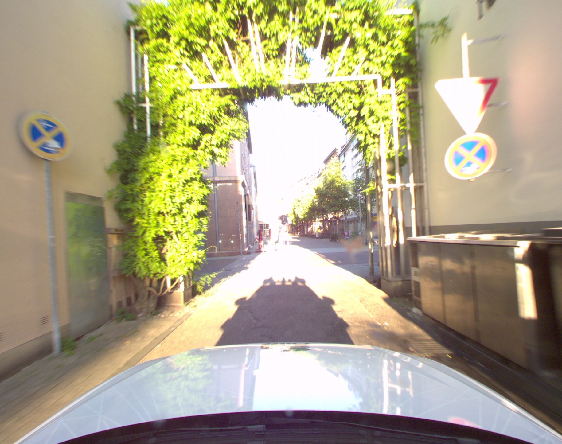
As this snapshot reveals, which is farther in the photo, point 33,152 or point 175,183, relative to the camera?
point 175,183

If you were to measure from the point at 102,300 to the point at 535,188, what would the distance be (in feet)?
21.4

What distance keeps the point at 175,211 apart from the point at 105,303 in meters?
2.01

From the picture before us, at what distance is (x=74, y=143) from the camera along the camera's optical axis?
4.33 meters

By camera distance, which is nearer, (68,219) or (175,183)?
(68,219)

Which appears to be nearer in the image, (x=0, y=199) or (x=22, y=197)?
(x=0, y=199)

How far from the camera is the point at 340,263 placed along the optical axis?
42.0ft

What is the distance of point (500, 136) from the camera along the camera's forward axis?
4.16m

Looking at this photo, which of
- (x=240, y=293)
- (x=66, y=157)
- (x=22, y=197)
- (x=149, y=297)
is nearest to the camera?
(x=22, y=197)

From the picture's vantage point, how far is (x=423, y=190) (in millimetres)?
6348

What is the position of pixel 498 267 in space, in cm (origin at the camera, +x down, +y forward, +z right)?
(47, 310, 227)

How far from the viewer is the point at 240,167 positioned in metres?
21.1

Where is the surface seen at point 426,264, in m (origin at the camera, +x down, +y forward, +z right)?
(0.63, 4.43, 2.16)

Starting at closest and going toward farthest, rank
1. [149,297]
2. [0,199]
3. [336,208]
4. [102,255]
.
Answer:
[0,199], [102,255], [149,297], [336,208]

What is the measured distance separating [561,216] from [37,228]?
20.5 feet

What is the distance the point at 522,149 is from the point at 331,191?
39.8 m

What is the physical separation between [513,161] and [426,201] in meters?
2.43

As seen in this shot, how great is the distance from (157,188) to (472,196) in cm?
575

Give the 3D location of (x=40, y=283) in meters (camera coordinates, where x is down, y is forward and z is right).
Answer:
(0.78, 3.79, -3.08)

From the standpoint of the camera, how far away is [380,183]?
6578mm

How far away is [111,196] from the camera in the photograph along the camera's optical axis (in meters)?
5.50

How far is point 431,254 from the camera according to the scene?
14.6 feet

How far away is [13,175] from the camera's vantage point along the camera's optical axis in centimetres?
352
